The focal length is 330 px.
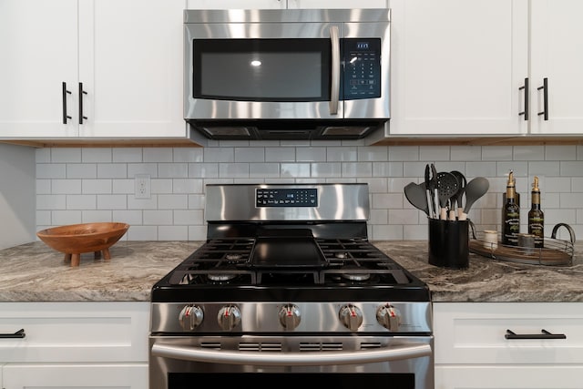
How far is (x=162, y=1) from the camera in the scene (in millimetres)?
1290

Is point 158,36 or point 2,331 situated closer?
point 2,331

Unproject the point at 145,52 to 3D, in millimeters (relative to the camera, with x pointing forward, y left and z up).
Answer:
(1294, 577, 561)

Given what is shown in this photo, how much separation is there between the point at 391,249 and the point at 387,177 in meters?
0.38

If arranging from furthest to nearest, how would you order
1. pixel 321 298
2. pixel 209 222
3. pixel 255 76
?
pixel 209 222, pixel 255 76, pixel 321 298

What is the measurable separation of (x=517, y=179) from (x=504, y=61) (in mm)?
647

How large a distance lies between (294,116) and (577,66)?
44.4 inches

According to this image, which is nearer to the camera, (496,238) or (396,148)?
(496,238)

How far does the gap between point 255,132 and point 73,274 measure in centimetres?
88

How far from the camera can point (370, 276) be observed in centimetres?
103

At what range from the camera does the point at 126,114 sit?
1306 mm

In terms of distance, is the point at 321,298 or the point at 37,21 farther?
the point at 37,21

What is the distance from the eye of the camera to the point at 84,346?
3.20ft

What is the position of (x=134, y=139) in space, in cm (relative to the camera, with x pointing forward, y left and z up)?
(139, 67, 23)

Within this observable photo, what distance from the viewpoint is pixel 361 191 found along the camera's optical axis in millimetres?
1586

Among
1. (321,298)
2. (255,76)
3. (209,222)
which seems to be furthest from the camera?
(209,222)

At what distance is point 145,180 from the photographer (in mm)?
1653

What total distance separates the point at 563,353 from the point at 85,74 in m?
1.90

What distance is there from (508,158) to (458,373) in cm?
115

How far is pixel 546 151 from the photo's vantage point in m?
1.64

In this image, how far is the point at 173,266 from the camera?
1.21 metres

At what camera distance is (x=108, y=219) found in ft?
5.44

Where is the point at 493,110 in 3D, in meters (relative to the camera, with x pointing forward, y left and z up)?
(1.30, -0.80, 0.33)
